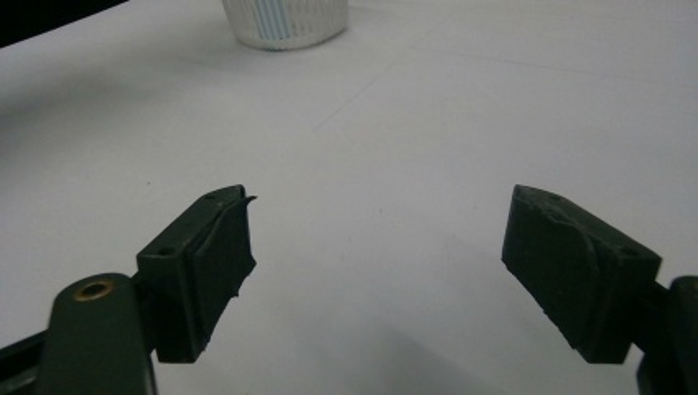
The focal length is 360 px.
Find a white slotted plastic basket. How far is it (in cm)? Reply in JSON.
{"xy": [277, 25], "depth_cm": 31.3}
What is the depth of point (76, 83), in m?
0.345
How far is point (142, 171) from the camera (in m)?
0.231
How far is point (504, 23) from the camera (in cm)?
31.7
